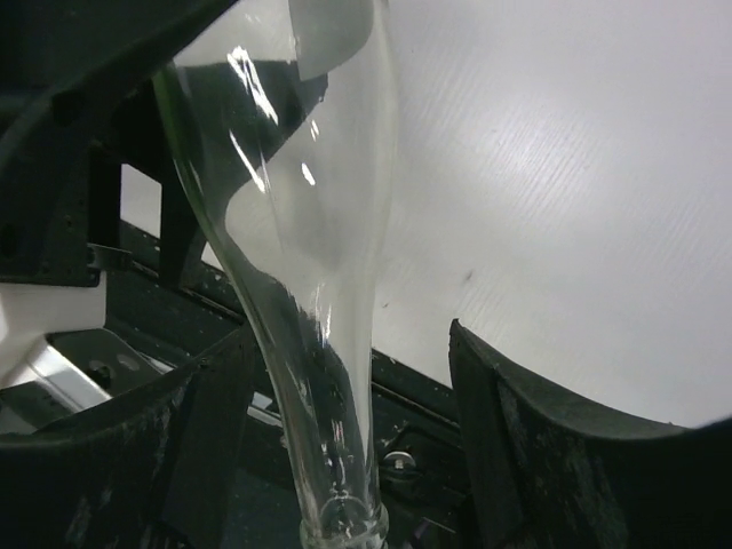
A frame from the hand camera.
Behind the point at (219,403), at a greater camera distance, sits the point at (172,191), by 0.093 m.
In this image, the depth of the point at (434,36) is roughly 0.301 m.
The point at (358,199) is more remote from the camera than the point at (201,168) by 0.122 m.
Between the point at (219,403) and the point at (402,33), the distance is 0.280 m.
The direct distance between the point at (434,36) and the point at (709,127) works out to 0.200 m.
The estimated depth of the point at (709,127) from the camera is 0.306 m.
